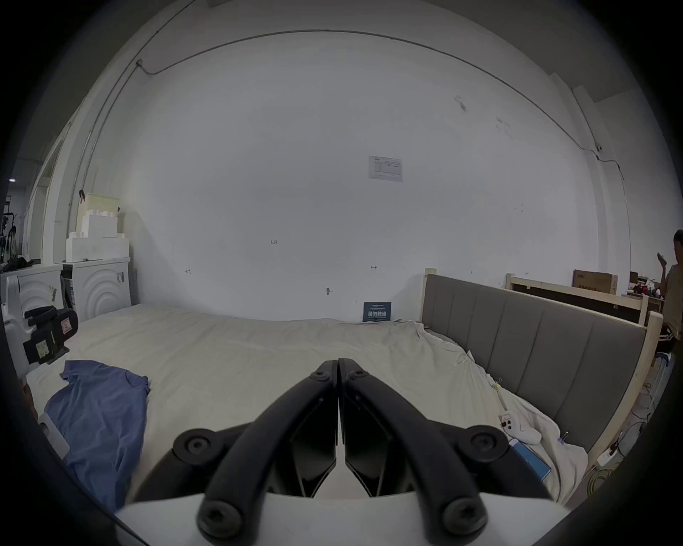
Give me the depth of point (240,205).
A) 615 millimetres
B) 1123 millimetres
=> B) 1123 millimetres
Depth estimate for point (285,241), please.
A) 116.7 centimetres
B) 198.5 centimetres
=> A) 116.7 centimetres
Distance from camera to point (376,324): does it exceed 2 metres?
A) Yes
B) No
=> B) No
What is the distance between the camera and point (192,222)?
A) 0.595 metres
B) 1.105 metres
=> B) 1.105 metres
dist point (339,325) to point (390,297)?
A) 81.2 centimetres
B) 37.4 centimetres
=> B) 37.4 centimetres
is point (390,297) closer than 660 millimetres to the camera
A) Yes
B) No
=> B) No
